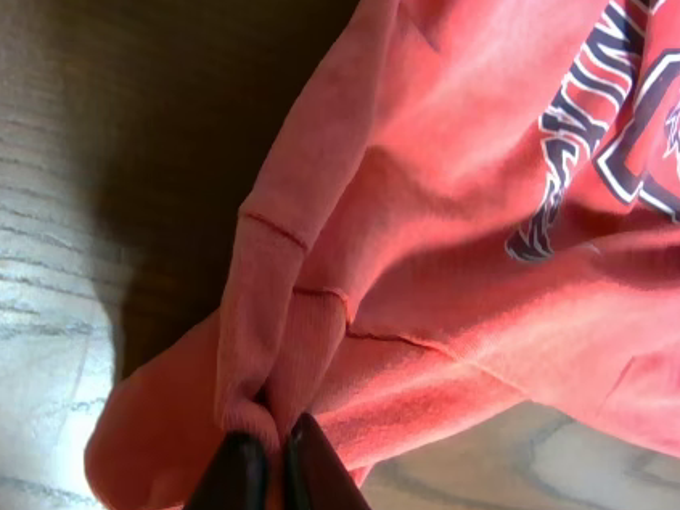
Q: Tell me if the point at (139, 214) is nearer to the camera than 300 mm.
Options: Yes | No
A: Yes
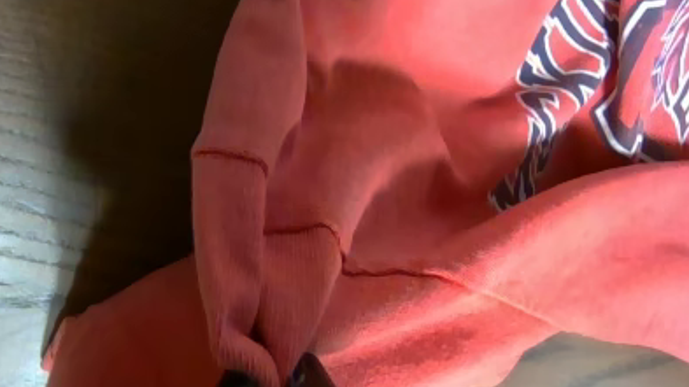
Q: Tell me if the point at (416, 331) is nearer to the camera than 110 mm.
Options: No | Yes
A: No
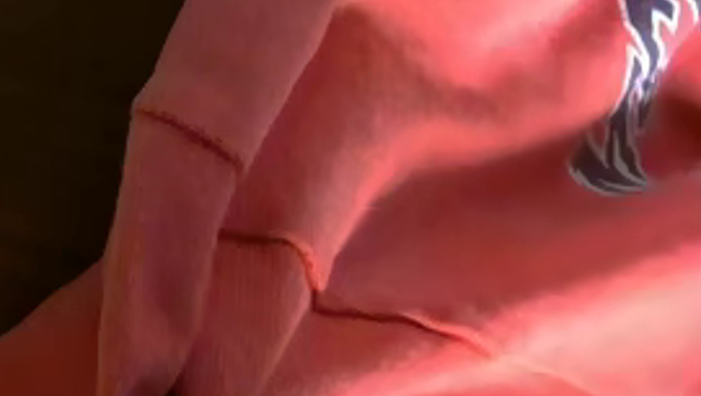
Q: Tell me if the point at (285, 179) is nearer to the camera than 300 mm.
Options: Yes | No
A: Yes
